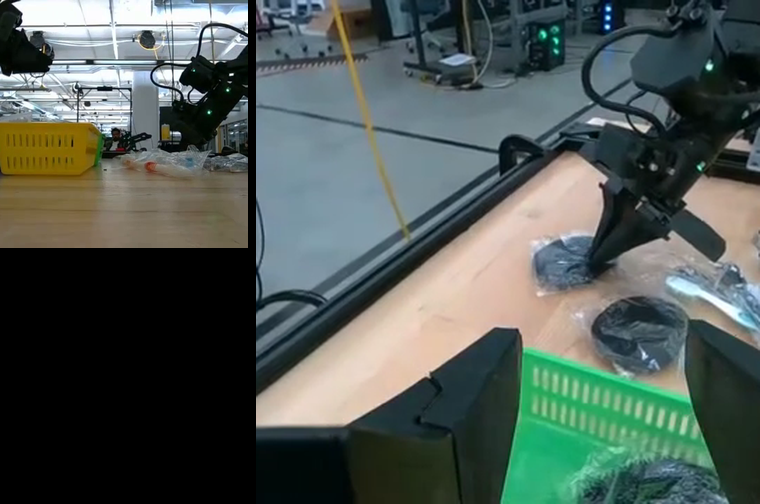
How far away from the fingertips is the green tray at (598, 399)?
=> 19.4 centimeters
